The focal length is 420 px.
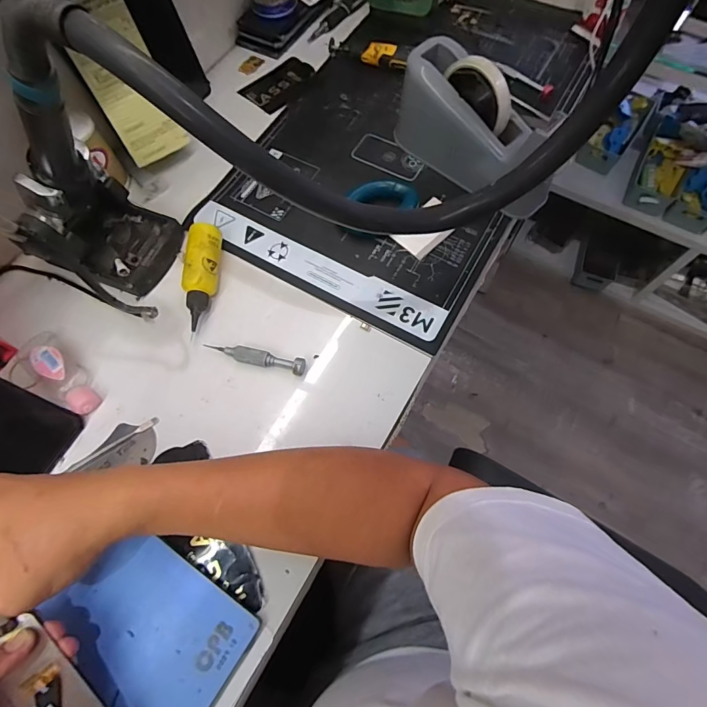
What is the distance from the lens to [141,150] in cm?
47.9

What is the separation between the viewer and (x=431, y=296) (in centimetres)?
45.0

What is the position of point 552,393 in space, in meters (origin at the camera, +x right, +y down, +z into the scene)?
(0.571, 0.116, 1.193)

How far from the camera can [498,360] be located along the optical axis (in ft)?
4.06

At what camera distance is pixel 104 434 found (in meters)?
0.41

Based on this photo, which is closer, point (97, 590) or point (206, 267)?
point (97, 590)

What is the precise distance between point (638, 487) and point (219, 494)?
1137 millimetres

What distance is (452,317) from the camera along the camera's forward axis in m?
0.44

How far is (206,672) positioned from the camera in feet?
1.08

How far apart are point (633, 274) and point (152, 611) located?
138.9 centimetres

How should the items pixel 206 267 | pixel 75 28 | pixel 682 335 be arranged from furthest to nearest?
pixel 682 335 > pixel 206 267 > pixel 75 28

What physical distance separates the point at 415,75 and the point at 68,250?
41.1cm

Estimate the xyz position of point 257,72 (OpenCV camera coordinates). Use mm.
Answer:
(-137, -401, 594)

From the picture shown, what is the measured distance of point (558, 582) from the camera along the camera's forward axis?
198 mm

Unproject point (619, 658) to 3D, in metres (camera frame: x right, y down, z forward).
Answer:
(0.097, 0.112, 0.152)

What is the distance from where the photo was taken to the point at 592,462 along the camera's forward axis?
1089 millimetres

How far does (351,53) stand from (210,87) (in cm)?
20.4

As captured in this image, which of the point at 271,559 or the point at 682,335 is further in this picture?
the point at 682,335

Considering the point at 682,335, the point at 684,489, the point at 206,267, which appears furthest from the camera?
the point at 682,335

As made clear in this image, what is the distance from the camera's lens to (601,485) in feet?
3.50

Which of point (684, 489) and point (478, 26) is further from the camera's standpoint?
point (684, 489)

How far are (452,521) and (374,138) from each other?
1.540 ft

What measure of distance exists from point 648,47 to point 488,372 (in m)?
1.07
